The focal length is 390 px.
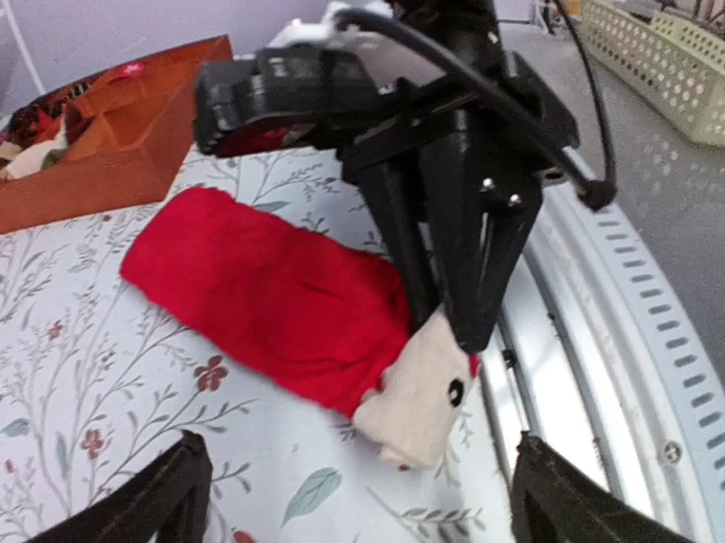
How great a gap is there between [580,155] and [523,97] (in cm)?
18.3

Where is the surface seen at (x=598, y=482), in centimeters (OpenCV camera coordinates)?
(9.7, 8.7, 11.8)

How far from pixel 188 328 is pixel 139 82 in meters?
0.325

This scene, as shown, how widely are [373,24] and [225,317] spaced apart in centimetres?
14.1

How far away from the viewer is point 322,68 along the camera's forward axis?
3.79 inches

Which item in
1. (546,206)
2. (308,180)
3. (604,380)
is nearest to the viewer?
(604,380)

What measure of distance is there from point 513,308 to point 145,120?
33.4cm

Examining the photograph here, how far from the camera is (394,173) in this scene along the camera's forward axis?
0.149 meters

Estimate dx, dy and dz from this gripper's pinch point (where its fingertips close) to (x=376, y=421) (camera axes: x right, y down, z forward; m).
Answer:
(0.005, -0.002, 0.023)

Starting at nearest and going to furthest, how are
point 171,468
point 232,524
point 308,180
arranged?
point 171,468
point 232,524
point 308,180

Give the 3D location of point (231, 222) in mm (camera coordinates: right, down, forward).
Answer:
(-74, -25, 214)

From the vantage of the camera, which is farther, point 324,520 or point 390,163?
point 390,163

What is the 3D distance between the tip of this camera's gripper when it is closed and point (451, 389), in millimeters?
48

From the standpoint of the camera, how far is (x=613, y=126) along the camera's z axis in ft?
0.932

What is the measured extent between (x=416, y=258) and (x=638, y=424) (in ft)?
0.410

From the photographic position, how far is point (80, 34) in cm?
42.5

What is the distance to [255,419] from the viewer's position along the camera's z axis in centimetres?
15.2

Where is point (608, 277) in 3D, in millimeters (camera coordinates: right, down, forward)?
(136, 6, 180)

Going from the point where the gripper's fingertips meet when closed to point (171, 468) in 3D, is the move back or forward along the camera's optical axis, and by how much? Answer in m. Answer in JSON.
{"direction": "back", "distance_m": 0.021}

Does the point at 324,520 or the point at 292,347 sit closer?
the point at 324,520

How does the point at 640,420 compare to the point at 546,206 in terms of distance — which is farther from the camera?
the point at 546,206

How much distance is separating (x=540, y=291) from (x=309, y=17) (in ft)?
1.640

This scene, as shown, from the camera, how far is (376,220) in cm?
15.8

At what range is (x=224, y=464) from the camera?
139 millimetres

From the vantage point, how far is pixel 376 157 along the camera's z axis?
6.03 inches

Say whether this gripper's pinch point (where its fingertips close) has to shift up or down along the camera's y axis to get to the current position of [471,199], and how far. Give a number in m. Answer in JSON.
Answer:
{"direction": "up", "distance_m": 0.075}

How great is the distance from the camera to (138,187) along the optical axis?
24.7cm
